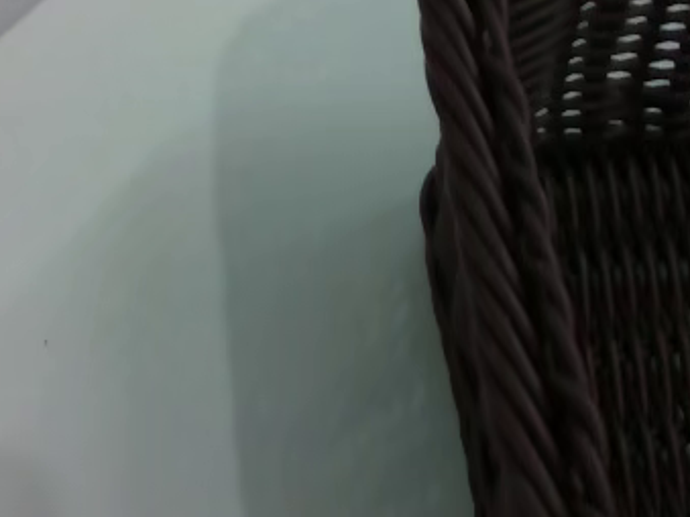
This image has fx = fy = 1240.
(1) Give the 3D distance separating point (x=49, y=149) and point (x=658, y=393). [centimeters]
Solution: 17.0 centimeters
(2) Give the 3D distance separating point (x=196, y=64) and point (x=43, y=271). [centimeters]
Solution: 7.7 centimeters
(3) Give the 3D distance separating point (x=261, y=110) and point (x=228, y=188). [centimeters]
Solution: 2.7 centimeters
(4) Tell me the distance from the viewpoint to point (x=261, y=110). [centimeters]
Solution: 34.6 centimeters
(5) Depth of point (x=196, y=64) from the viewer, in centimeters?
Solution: 34.9 centimeters
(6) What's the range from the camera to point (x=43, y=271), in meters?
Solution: 0.312 meters
